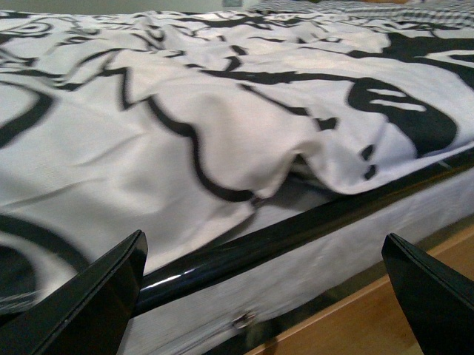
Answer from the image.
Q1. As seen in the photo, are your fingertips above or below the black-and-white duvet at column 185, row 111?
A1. Below.

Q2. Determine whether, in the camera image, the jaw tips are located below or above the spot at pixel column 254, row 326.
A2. Above.

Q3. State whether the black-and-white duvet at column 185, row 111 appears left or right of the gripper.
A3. Left.

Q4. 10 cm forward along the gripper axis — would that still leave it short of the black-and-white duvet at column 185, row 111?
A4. No.

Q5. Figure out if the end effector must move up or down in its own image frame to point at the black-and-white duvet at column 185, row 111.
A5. Up.

